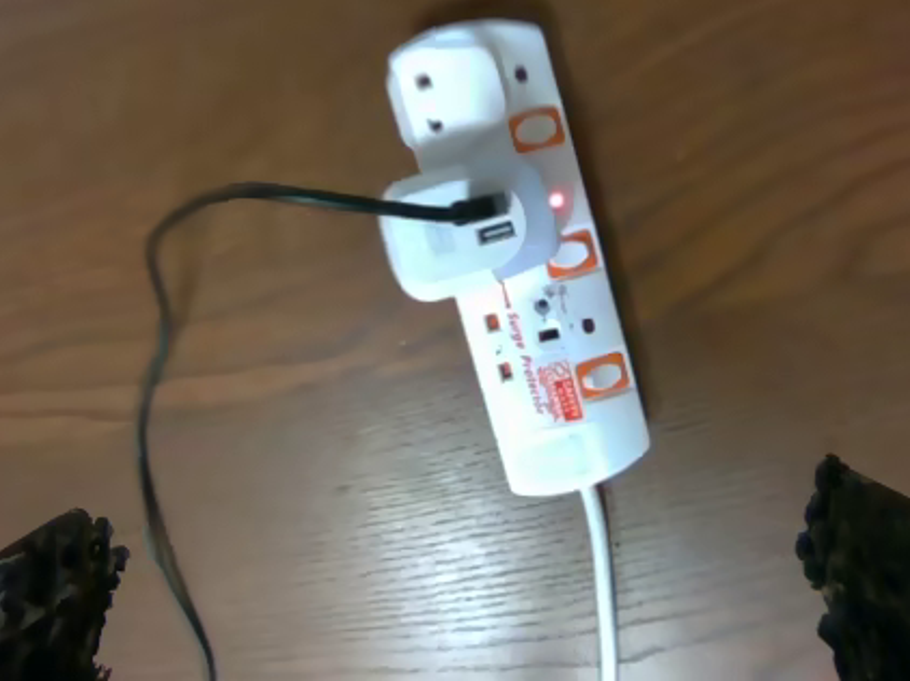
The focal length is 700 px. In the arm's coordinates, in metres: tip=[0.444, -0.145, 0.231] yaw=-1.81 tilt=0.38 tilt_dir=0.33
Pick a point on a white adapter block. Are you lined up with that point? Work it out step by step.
White adapter block: at (471, 76)
Spot straight below the gripper: (536, 320)
Error right in the image ≈ -0.029 m
Error up in the image ≈ 0.102 m
Image right, in the arm's axes = (cos(yaw), sin(yaw)) = (cos(-1.81), sin(-1.81)) = (-0.237, -0.972)
Image up, in the arm's axes = (-sin(yaw), cos(yaw)) = (0.972, -0.237)
Move = error right * image right + error up * image up = -0.029 * (-0.237, -0.972) + 0.102 * (0.972, -0.237) = (0.106, 0.004) m
Goal = tip + move = (0.444, -0.145) + (0.106, 0.004) = (0.550, -0.141) m
Distance to move = sqrt(0.106^2 + 0.004^2) = 0.106 m
Lined up (within 0.02 m)? 0.106 >= 0.02, so no
